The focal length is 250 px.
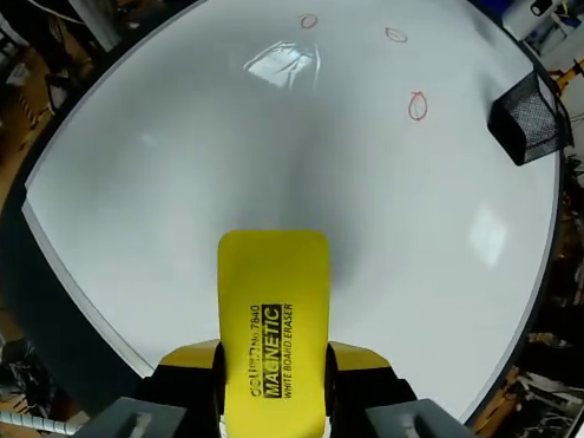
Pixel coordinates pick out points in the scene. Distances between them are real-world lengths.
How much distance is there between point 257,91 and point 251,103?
14 mm

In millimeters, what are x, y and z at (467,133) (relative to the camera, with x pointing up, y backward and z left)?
(96, -212, -194)

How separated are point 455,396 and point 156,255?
0.319m

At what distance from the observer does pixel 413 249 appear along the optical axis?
0.611 feet

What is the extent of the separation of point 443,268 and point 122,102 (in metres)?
0.347

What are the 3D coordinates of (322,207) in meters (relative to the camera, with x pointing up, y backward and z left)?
(0.009, -0.187, -0.023)

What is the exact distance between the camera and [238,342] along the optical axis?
0.086m

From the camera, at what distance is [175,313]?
16.6cm

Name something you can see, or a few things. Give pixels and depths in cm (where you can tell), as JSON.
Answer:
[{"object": "eraser", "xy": [271, 326], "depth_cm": 8.8}, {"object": "cup", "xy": [529, 122]}]

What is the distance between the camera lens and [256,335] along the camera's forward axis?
87 millimetres

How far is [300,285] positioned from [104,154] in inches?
8.68

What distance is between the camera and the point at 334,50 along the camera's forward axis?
0.216m

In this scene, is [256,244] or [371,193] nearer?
[256,244]

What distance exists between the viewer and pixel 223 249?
0.097 meters

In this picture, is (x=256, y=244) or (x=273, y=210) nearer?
(x=256, y=244)

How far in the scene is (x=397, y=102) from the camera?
209 mm

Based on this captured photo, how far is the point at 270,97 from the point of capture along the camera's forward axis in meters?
0.200

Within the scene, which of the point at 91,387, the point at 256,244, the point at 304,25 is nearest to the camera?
the point at 256,244
